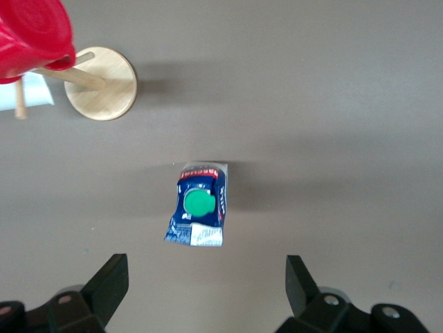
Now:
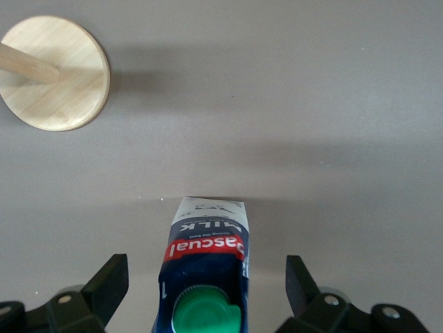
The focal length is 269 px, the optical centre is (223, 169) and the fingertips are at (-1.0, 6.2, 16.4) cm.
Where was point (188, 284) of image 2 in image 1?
[191, 188]
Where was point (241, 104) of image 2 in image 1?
[223, 99]
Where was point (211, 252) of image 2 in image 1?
[201, 175]
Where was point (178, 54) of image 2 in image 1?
[181, 67]
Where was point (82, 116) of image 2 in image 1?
[120, 110]
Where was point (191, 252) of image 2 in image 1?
[191, 175]
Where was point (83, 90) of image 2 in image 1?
[120, 93]
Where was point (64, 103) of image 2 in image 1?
[108, 102]
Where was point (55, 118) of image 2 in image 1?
[103, 112]
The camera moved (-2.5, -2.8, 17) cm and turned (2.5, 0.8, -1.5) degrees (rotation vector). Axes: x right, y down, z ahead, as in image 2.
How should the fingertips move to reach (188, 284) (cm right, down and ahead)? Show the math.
Match in image 1: (191, 188)
Lens distortion: small
Corrected for the turn = (191, 188) rotated by (-2.5, -0.8, 1.5) degrees = (186, 199)
Parallax in y = 199 - 284 = -85 px
Pixels from centre = 199 - 169 = 30 px
Depth = (focal length * move down - pixels from centre * move ahead) / parallax = (269 * (-2.8) - 30 * 17) / (-85) = (-753.2 - 510) / (-85) = -1263.2 / (-85) = 14.9 cm
Right of the camera = (x - centre x) * depth / focal length = (188 - 223) * 14.9 / 269 = -1.9 cm
Down from the camera = (y - centre y) * depth / focal length = (284 - 169) * 14.9 / 269 = 6.4 cm
From the fingertips = (right, down, depth) - fingertips = (-1.9, 6.4, 14.9) - (-1.0, 6.2, 16.4) = (-0.9, 0.2, -1.5) cm
Between the fingers? yes
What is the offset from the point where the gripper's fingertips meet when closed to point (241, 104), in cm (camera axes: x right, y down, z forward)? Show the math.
Match in image 1: (223, 99)
Lens distortion: small
Corrected for the turn = (223, 99) rotated by (-2.5, -0.8, 1.5) degrees = (221, 111)
Parallax in x = 221 - 241 = -20 px
Pixels from centre = 221 - 223 = -2 px
Depth = (focal length * move right - pixels from centre * move ahead) / parallax = (269 * (-2.5) - (-2) * 17) / (-20) = (-672.5 - (-34)) / (-20) = -638.5 / (-20) = 31.9 cm
Right of the camera = (x - centre x) * depth / focal length = (241 - 223) * 31.9 / 269 = 2.1 cm
Down from the camera = (y - centre y) * depth / focal length = (104 - 169) * 31.9 / 269 = -7.7 cm
From the fingertips = (right, down, depth) - fingertips = (2.1, -7.7, 31.9) - (-1.0, 6.2, 16.4) = (3.1, -13.9, 15.5) cm
Between the fingers? no
